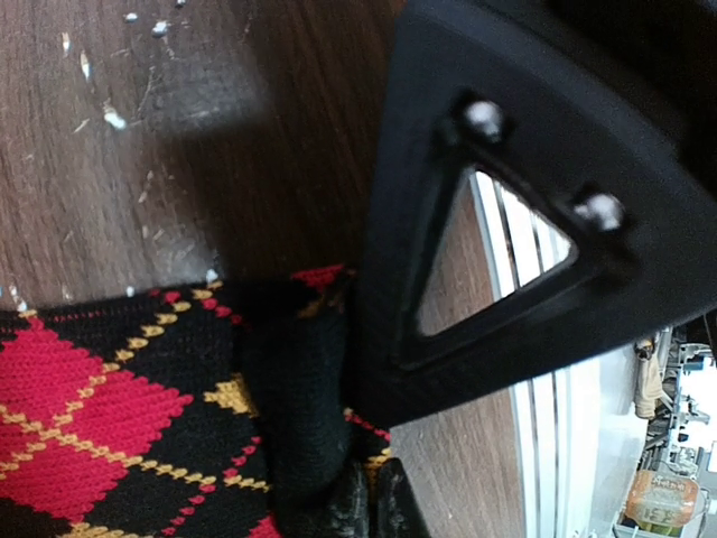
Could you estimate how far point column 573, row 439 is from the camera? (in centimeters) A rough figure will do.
about 22cm
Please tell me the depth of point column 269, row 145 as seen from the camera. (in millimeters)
about 83mm
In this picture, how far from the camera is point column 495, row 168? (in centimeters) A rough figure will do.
about 6cm
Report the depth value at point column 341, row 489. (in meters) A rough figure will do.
about 0.07m
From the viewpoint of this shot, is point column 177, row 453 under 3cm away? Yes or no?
no
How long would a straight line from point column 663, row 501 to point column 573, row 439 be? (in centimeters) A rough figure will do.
about 57cm
